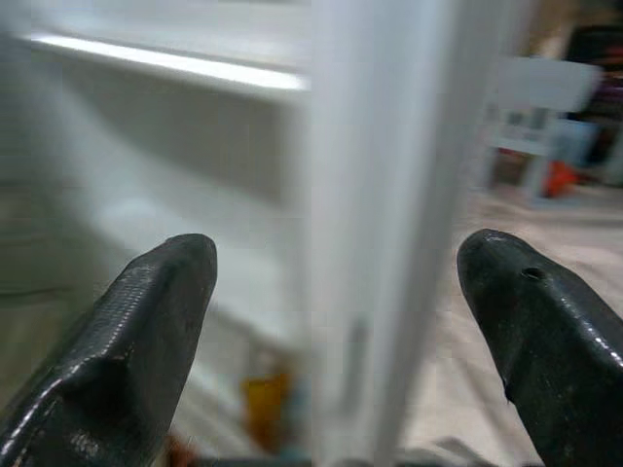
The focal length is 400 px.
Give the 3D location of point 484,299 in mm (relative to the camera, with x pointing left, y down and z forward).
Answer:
(-41, 16, 96)

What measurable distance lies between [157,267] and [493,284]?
0.070 meters

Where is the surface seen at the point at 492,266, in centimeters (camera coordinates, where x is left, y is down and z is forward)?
(-3.8, 0.7, 8.5)

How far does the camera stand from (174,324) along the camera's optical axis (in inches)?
2.81

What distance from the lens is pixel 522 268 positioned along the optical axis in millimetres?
78

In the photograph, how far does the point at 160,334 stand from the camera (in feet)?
0.218

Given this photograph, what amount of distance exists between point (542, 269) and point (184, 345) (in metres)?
0.069

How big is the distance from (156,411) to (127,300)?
0.066ft

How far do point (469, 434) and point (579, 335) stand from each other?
0.995 meters

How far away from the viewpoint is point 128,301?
0.065m

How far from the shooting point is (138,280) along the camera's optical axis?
0.071 m

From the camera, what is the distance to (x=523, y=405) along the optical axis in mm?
81

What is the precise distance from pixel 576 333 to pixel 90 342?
74 millimetres

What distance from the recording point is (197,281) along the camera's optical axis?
0.084 m

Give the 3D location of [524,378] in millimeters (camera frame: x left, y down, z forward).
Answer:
(-41, 29, 78)

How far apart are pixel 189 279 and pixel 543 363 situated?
0.068 m

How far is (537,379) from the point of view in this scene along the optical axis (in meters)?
0.073

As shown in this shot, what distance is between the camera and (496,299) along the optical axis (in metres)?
0.089
